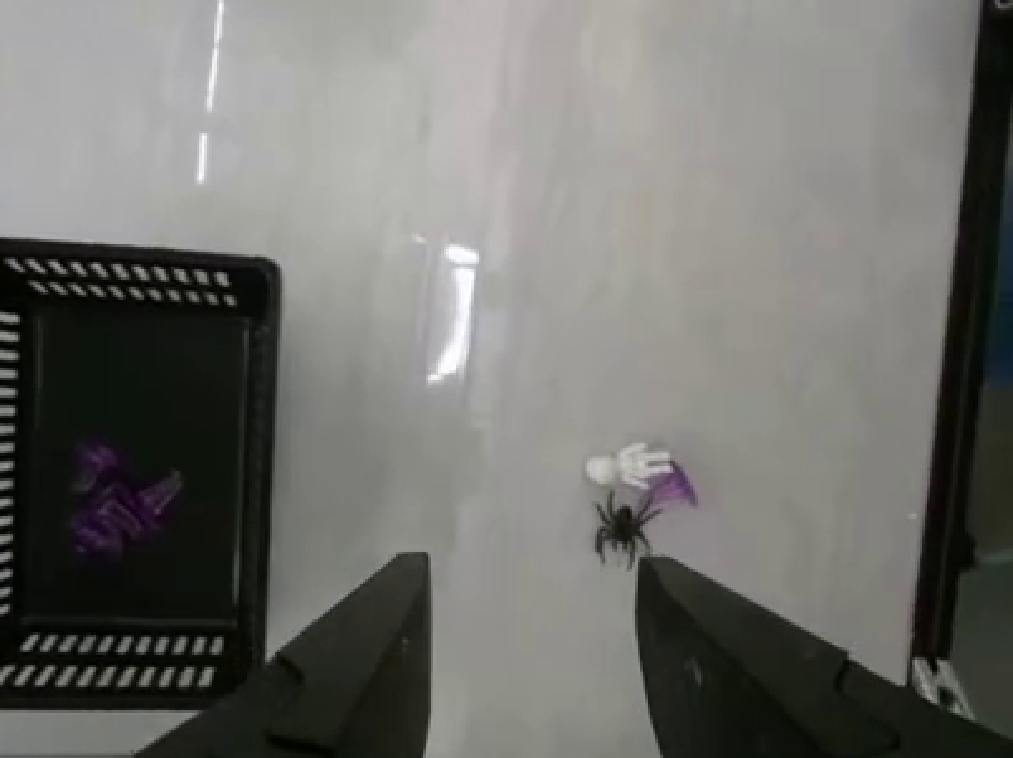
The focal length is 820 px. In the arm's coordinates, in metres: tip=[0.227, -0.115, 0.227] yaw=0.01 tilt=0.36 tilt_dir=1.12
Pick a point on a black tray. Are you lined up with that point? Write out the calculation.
Black tray: at (104, 502)
Where the gripper would land: (397, 481)
Gap right in the image ≈ -0.115 m
Gap up in the image ≈ -0.006 m
Image right, in the arm's axes = (cos(yaw), sin(yaw)) = (cos(0.01), sin(0.01)) = (1.000, 0.010)
Image up, in the arm's axes = (-sin(yaw), cos(yaw)) = (-0.010, 1.000)
Move = gap right · image right + gap up · image up = -0.115 · (1.000, 0.010) + (-0.006) · (-0.010, 1.000) = (-0.115, -0.007) m
New position = tip + move = (0.227, -0.115) + (-0.115, -0.007) = (0.112, -0.122) m
Distance to move = √((-0.115)² + (-0.007)²) = 0.115 m
Lined up (within 0.02 m)? 0.115 ≥ 0.02, so no
